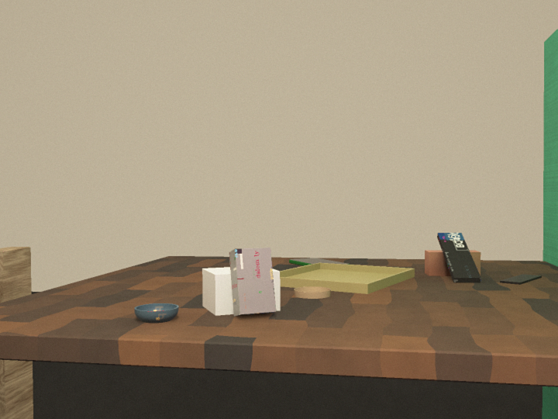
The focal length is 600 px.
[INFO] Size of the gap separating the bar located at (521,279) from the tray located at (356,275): 15.2 centimeters
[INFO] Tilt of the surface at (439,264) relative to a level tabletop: 90°
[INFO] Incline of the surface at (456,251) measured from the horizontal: 27°
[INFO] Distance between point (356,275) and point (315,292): 25.2 centimeters
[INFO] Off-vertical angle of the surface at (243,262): 14°
